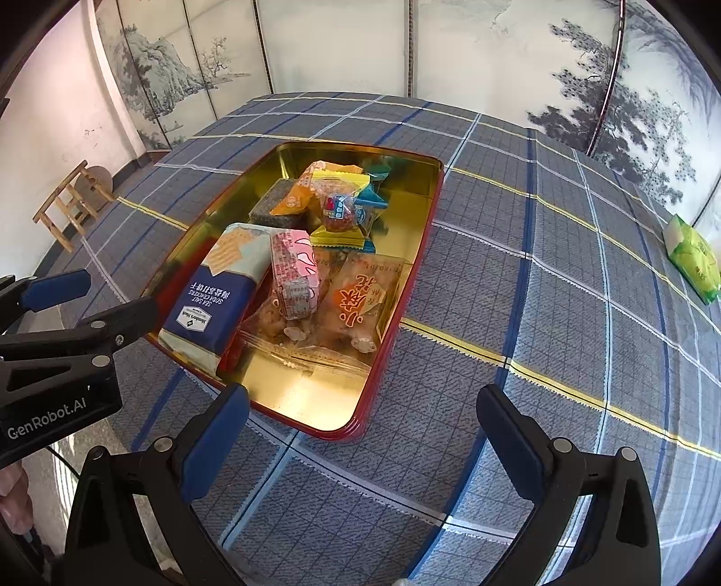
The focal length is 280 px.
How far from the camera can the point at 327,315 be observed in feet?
0.560

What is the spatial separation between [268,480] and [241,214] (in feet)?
0.748

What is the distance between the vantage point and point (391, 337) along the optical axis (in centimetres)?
13.4

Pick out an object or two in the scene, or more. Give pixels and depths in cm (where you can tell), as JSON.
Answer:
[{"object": "pink pack", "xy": [293, 275], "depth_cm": 14.8}, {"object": "green packet", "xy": [694, 257]}]

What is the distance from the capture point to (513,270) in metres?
0.211

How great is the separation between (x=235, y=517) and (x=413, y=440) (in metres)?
0.125

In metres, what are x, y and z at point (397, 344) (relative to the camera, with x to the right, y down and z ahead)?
(0.024, 0.026, 0.184)

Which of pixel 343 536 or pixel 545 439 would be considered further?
pixel 343 536

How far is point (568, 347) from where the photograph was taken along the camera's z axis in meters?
0.171

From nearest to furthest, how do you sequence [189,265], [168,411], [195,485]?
[195,485] < [168,411] < [189,265]

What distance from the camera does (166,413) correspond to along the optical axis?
0.523ft

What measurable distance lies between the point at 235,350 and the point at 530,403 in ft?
0.672

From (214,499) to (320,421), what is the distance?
0.095 meters

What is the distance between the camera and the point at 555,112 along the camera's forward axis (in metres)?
0.413

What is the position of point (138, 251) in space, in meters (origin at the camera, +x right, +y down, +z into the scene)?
(-0.276, -0.067, 0.257)

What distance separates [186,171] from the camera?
0.354 m

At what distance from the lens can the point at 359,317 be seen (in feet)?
0.542

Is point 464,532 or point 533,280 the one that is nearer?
point 464,532
